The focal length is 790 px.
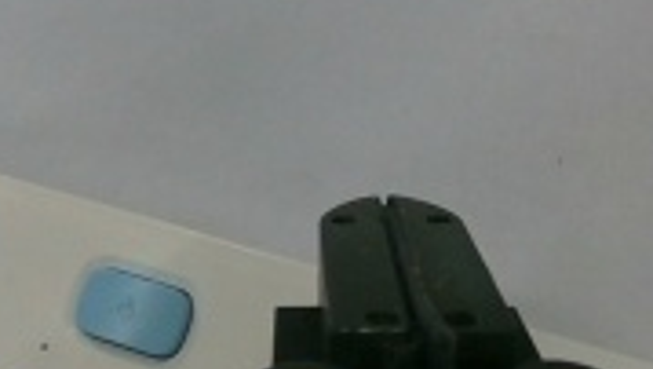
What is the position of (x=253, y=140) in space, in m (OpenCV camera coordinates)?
(-0.015, -0.009, 0.166)

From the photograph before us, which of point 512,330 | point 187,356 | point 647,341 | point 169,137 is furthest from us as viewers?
point 169,137

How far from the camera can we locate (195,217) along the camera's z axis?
0.532ft

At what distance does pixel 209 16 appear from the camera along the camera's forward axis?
0.175m

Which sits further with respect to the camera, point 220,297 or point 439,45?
point 439,45

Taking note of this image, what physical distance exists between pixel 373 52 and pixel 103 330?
0.081 metres

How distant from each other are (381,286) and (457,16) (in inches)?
3.84

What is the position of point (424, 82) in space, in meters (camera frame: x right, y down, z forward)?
(0.020, -0.021, 0.166)

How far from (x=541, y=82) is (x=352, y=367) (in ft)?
0.336

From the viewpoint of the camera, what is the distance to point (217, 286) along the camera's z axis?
0.424 ft

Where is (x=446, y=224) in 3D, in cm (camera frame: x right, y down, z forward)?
(1.6, 0.5, 10.5)

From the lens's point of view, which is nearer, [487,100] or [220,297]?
[220,297]

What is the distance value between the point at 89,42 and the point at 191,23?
2.3 centimetres

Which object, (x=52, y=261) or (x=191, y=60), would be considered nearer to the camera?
(x=52, y=261)

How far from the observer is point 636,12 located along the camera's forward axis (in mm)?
166

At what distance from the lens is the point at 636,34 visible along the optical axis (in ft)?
0.540

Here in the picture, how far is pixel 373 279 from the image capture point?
0.088 metres

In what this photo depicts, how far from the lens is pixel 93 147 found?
0.554 feet

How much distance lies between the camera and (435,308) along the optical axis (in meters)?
0.082

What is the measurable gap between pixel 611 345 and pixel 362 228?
0.228ft

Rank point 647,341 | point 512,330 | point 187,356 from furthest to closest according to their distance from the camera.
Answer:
point 647,341 → point 187,356 → point 512,330

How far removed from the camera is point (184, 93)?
170mm

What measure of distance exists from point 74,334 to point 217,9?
8.1 centimetres
